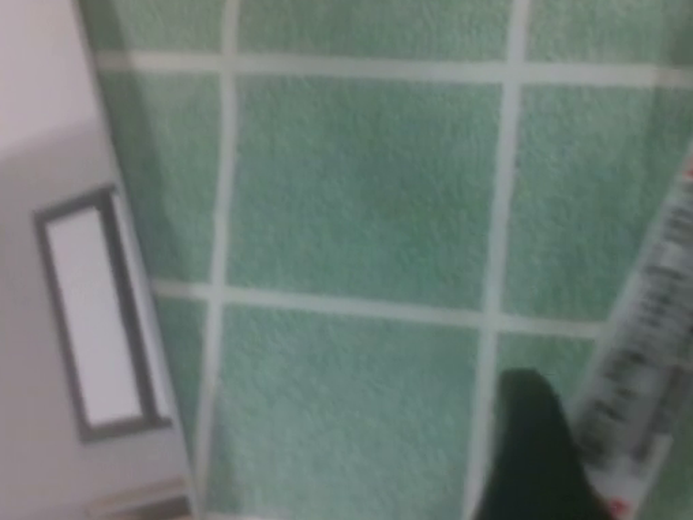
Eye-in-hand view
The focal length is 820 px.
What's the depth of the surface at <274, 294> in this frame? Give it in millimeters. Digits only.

146

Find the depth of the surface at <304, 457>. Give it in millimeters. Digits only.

144

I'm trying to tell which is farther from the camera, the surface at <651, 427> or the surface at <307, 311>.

surface at <307, 311>

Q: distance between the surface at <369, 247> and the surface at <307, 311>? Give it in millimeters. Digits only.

16

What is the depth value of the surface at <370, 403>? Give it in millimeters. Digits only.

141

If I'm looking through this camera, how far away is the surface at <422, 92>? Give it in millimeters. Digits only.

140

